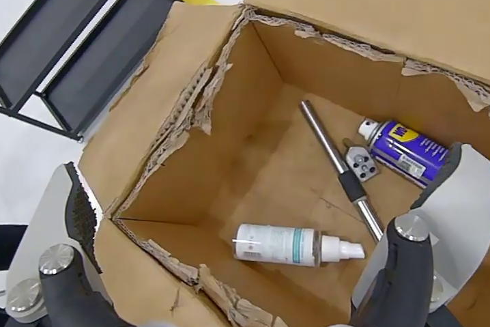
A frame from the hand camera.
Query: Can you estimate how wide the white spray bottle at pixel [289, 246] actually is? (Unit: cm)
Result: About 3.9 centimeters.
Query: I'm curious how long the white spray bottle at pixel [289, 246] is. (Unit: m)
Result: About 0.138 meters.
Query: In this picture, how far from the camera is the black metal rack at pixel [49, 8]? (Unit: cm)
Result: About 123.3 centimeters.
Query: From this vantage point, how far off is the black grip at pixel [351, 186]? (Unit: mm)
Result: About 353 millimeters.
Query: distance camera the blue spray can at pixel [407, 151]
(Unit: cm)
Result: About 32.3 centimeters.
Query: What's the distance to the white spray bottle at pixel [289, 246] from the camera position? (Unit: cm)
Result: About 34.1 centimeters.
